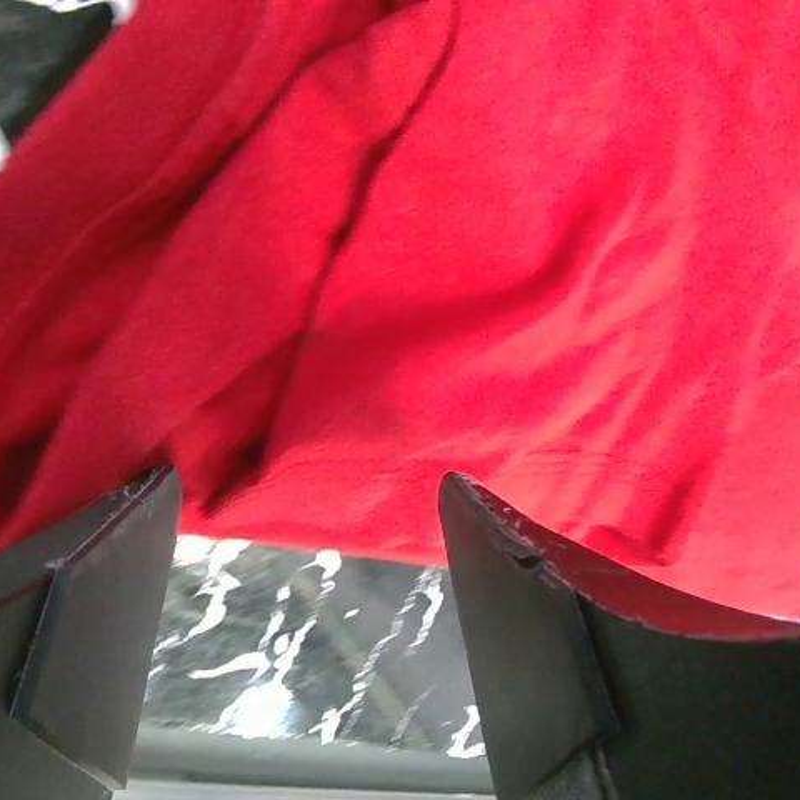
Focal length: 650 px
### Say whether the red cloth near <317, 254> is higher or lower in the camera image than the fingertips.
higher

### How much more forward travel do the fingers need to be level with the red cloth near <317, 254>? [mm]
37 millimetres

